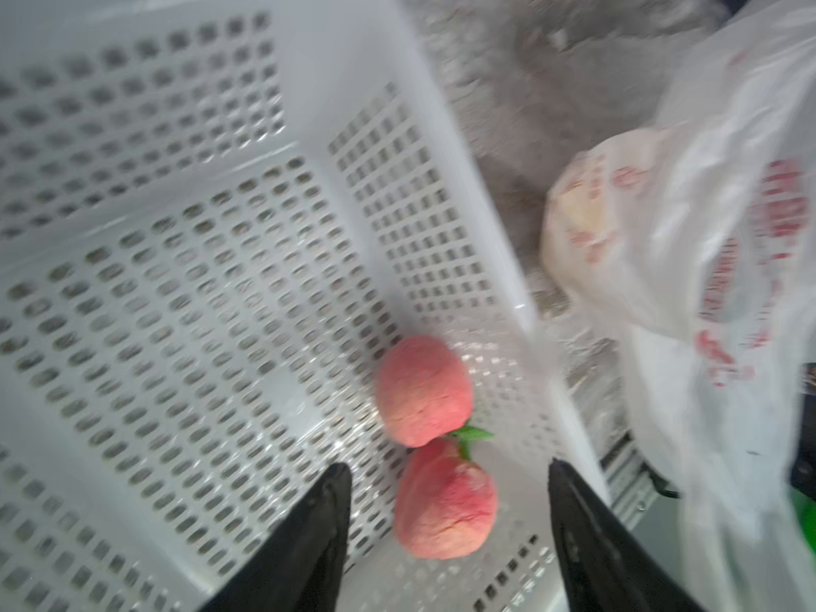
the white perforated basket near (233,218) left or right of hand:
Left
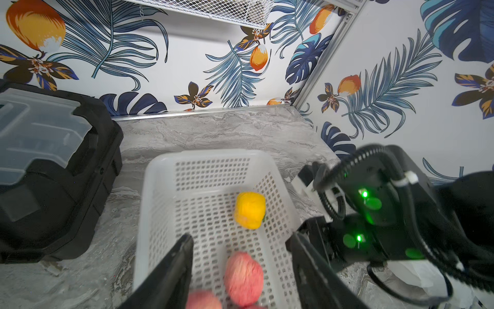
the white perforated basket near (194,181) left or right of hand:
Left
